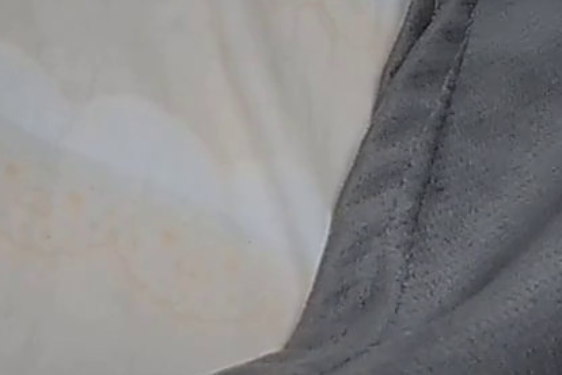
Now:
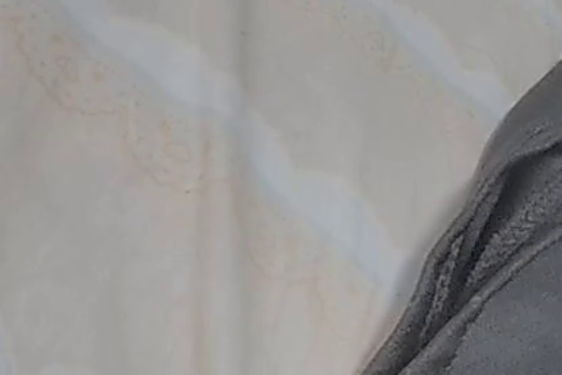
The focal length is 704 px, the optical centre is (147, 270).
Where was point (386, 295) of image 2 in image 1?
[390, 10]
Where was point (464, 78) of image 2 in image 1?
out of view
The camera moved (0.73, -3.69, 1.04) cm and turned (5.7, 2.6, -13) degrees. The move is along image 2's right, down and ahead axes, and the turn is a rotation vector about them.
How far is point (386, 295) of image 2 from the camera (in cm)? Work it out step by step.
In image 1: (390, 10)
Lens distortion: too large to triangulate
Estimated depth ≈ 15.0 cm
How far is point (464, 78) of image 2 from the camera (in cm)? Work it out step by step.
In image 1: out of view, so can't triangulate
Estimated depth ≈ 19.0 cm
